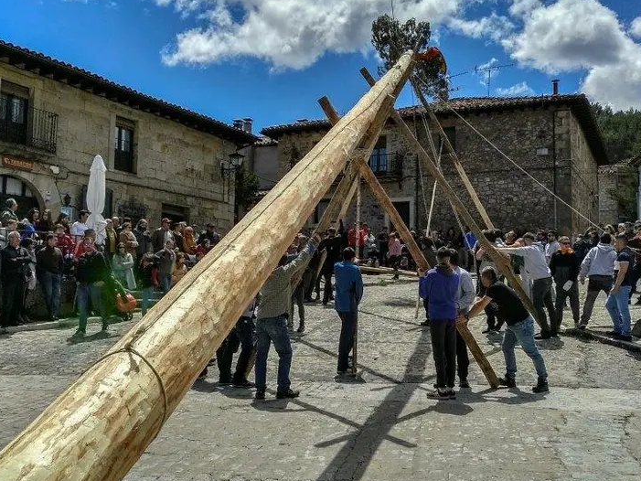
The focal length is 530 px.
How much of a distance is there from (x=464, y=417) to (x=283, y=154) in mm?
24052

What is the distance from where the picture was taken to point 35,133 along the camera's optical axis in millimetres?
16988

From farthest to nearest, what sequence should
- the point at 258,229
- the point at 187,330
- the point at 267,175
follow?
the point at 267,175 → the point at 258,229 → the point at 187,330

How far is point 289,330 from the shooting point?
10.0m

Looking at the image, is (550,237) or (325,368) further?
(550,237)

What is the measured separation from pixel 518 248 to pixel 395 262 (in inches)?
374

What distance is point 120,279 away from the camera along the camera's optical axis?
471 inches

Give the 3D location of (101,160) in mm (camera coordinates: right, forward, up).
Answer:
(-5764, 14264, 2107)

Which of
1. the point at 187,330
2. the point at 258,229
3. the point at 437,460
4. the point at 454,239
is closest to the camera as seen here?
the point at 187,330

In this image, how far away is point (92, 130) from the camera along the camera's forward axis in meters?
18.7

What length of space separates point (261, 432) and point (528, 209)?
20.7m

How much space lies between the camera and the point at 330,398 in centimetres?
624

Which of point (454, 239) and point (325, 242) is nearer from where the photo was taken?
point (325, 242)

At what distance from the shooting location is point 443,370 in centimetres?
607

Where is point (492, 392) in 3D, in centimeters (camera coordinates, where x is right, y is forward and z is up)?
(208, 636, -184)

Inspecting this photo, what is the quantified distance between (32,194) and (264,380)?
1393 cm

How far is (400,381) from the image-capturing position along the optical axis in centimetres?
696

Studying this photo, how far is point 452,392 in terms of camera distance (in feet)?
19.8

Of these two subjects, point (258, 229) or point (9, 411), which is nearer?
point (258, 229)

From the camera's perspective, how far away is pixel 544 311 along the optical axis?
967 cm

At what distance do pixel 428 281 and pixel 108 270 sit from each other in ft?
22.1

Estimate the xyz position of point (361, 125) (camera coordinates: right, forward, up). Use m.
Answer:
(0.37, 4.74, 1.02)

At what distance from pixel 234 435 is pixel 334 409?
1282 mm
